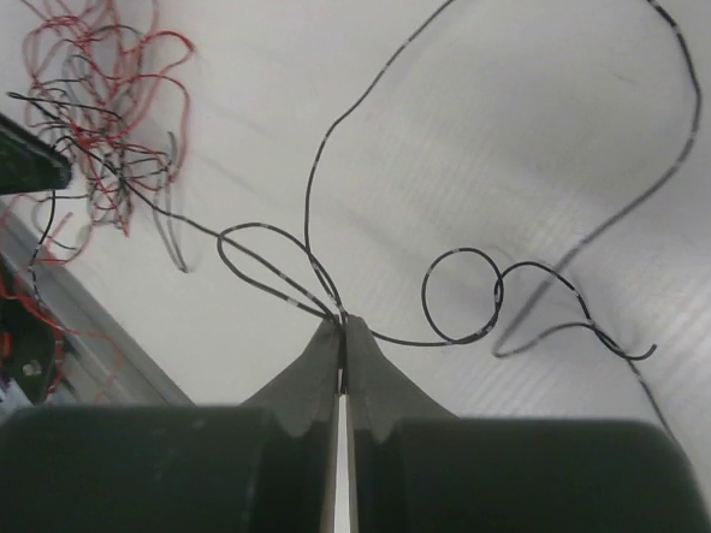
what is distance of the spot at pixel (x=86, y=155) to the camera
Use m.
about 0.345 metres
At what distance from the camera does the spot at pixel (x=110, y=131) appear (m)?
about 0.332 metres
Estimate the distance from the camera to the spot at pixel (x=691, y=98). Use m.
about 0.180 metres
How far off is the spot at pixel (x=701, y=191) from whoever took this picture (m)?
about 0.179 metres
Kindly provide the distance between the spot at pixel (x=661, y=105) and the spot at pixel (x=110, y=131). Use m.
about 0.330 metres
Who is nearer to the camera, the spot at pixel (x=661, y=105) or the spot at pixel (x=183, y=90)?
the spot at pixel (x=661, y=105)
